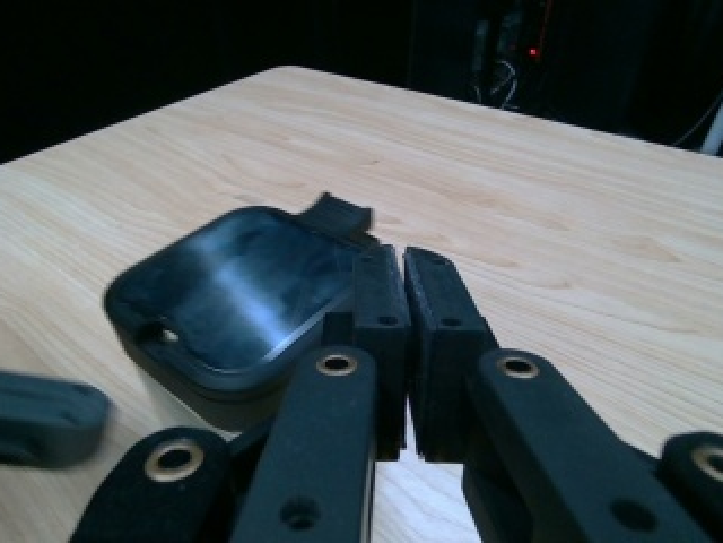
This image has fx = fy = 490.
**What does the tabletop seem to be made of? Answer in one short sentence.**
It seems to be made of pale wood or a wood-look laminate.

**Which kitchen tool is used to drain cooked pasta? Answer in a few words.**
A colander

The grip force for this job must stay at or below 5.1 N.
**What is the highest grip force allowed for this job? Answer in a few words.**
5.1 N

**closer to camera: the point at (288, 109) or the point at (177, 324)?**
The point at (177, 324)

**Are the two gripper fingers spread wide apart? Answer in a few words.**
No, they're nearly closed.

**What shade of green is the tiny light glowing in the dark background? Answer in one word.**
Red

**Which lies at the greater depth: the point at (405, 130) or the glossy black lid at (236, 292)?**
The point at (405, 130)

